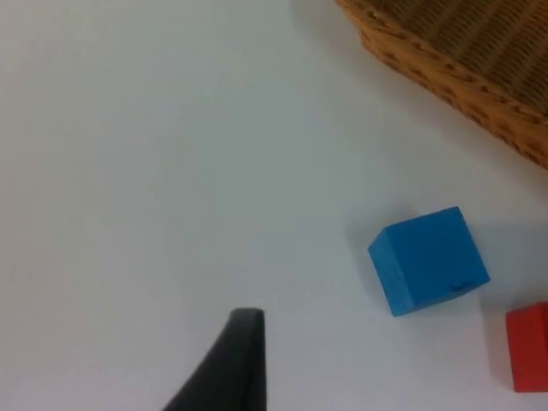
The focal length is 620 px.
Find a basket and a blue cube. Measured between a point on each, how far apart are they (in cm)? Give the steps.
Basket: at (486, 13), depth ≈ 48.4 cm
Blue cube: at (425, 257), depth ≈ 36.7 cm
Difference in the image plane ≈ 19.0 cm
Depth difference = 48.4 − 36.7 = 11.7 cm
Distance = √(difference in the image plane² + depth difference²) = √(19.0² + 11.7²) = 22.3 cm
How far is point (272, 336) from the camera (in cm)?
38.8
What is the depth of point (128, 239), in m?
0.40
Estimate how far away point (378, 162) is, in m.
0.44
